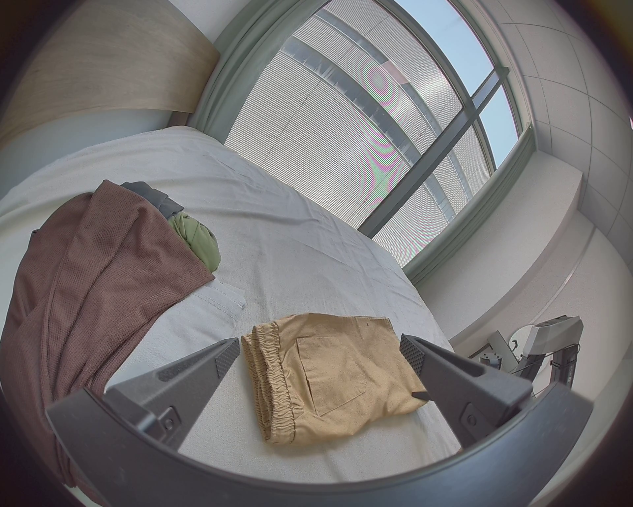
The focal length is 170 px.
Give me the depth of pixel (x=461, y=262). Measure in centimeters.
I'd estimate 164.3 centimeters.

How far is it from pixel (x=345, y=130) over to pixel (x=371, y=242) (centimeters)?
I'd say 89.9 centimeters.

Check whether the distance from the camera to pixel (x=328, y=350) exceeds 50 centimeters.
no

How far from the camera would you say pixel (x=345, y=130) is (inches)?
It's roughly 40.8 inches from the lens.

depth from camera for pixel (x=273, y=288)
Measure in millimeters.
It's about 352 millimeters away.

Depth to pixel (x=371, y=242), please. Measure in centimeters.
About 141.5 centimeters from the camera.

